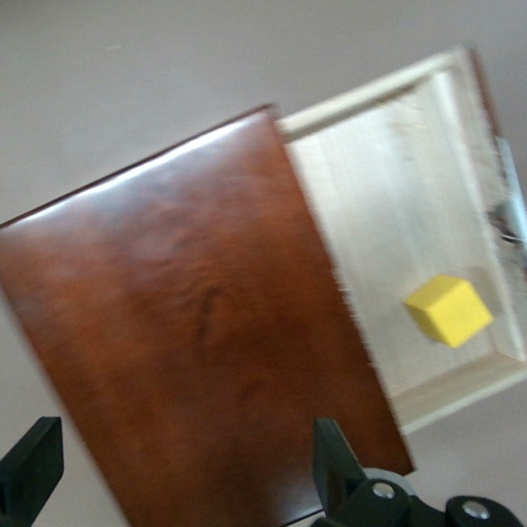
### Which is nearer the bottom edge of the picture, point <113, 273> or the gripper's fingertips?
the gripper's fingertips

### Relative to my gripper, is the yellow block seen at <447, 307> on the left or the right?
right

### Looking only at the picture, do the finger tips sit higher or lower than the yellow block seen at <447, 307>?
lower

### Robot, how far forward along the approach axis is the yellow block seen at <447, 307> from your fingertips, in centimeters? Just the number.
24.2

